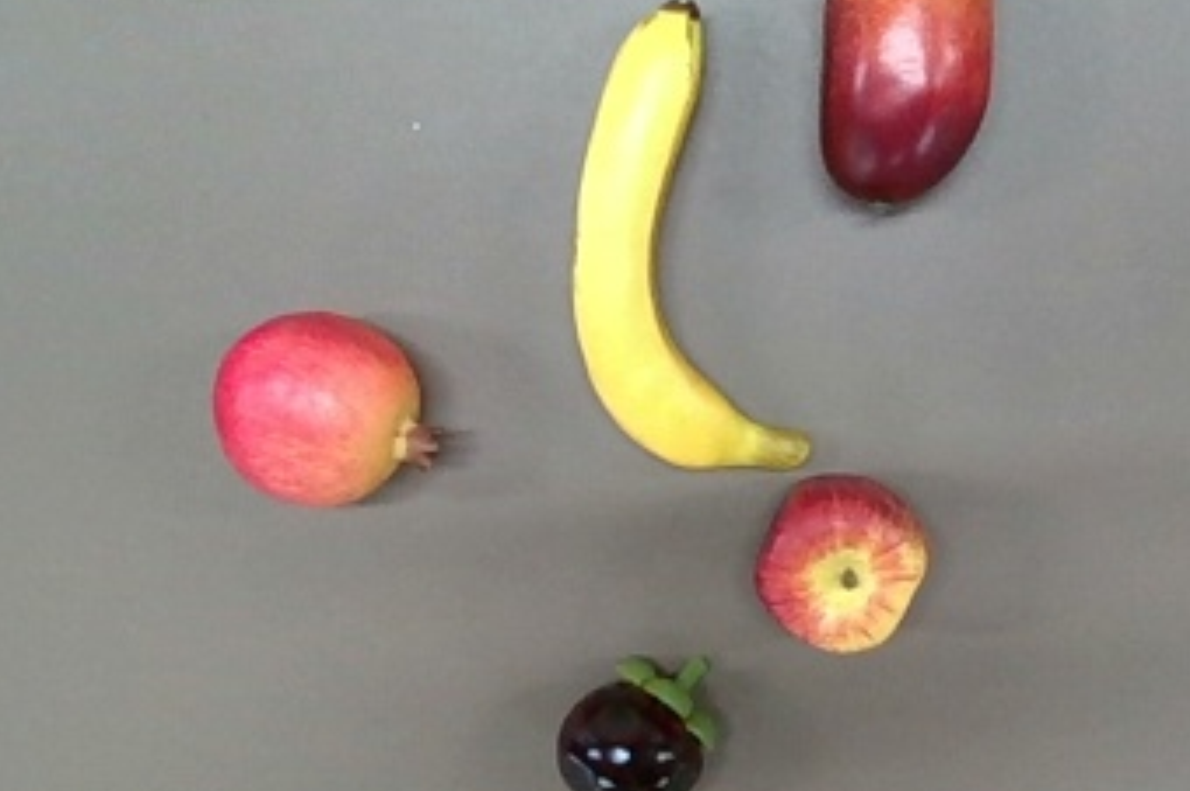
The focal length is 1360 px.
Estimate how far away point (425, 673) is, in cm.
60.2
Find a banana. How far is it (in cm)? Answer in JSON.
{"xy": [652, 390], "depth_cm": 54.0}
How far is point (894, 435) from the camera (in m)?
0.576
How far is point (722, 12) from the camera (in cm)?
54.0
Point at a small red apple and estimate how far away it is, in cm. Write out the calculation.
Pixel: (845, 547)
Edge pixels: (802, 640), (880, 483)
Size in pixels = sqrt((880 - 802)^2 + (640 - 483)^2) = 175 px
Physical size: about 6.8 cm
Distance = focal length * physical size / size in pixels = 1360 * 6.8 / 175 = 52.8 cm
